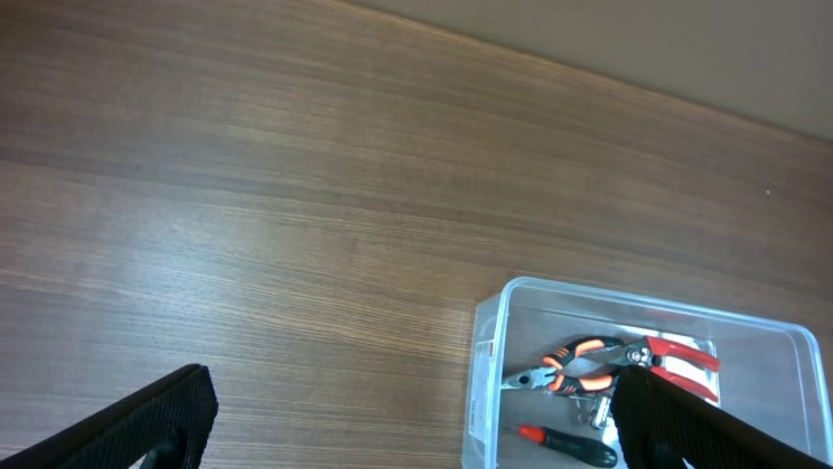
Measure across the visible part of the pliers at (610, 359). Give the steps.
Physical size ≈ 4.9 cm
Opposite edges: (610, 387), (611, 338)
Size in pixels = sqrt((611 - 610)^2 + (387 - 338)^2) = 49 px
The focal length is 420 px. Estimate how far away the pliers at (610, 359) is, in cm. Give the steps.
Distance = focal length * physical size / size in pixels = 420 * 4.9 / 49 = 42.0 cm
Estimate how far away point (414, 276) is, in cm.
42.9
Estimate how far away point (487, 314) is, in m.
0.373
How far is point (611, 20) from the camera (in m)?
0.469
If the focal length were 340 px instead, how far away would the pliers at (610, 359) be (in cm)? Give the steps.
Distance = focal length * physical size / size in pixels = 340 * 4.9 / 49 = 34.0 cm
